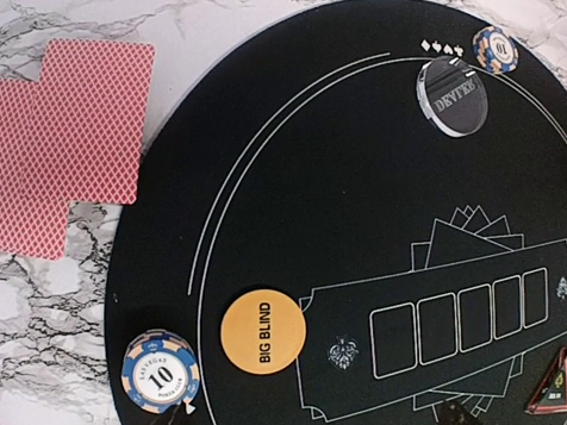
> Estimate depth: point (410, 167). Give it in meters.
0.254
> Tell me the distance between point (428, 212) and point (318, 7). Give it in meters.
0.156
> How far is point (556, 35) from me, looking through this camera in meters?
0.323
